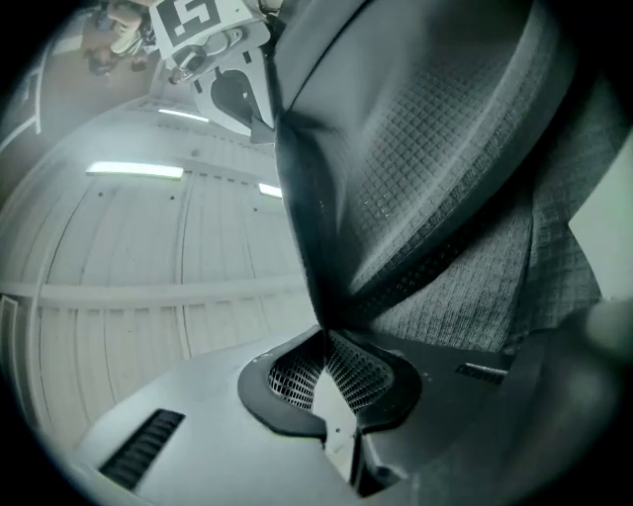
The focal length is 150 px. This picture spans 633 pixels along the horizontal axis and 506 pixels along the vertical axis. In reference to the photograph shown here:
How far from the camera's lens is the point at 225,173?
204.1 cm

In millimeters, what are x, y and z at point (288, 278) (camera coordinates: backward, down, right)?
(-1596, 285, -358)

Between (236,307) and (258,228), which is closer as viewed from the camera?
(236,307)

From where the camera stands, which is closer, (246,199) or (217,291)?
(217,291)

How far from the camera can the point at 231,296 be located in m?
1.199

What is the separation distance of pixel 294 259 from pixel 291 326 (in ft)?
2.994

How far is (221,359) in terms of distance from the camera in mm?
911

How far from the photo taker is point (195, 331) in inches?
35.79

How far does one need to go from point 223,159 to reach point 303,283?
9.618 feet

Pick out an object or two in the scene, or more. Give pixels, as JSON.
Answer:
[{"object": "grey knit cloth", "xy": [426, 197]}]

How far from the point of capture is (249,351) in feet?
3.563

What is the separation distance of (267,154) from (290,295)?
4115 mm

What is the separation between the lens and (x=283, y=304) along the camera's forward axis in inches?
61.47

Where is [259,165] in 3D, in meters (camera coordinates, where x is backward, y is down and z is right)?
(-3.094, -2.056, -1.451)

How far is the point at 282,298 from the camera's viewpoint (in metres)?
1.597

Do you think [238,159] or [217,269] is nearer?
[217,269]

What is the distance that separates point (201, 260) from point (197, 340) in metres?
0.768

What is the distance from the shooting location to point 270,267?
175.1cm
